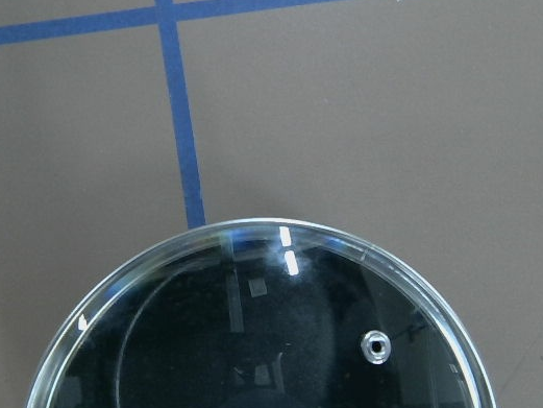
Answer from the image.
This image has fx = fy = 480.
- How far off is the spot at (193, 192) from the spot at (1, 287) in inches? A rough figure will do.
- 4 inches
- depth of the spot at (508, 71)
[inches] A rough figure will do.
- 11 inches
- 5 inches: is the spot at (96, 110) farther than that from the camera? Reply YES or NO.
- YES
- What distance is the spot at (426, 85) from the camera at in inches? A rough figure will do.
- 11 inches
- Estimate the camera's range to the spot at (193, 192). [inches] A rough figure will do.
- 10 inches
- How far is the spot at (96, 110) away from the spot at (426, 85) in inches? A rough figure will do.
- 7 inches
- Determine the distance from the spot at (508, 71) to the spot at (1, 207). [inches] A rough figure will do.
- 12 inches
